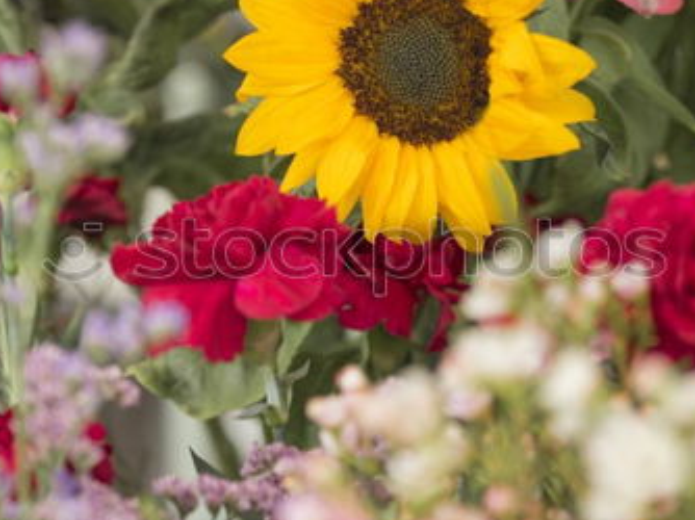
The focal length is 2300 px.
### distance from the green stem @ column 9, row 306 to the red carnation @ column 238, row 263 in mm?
Best guess: 72 millimeters.

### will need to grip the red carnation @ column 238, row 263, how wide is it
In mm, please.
About 67 millimeters.

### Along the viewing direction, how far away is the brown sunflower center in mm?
The brown sunflower center sits about 734 millimeters away.

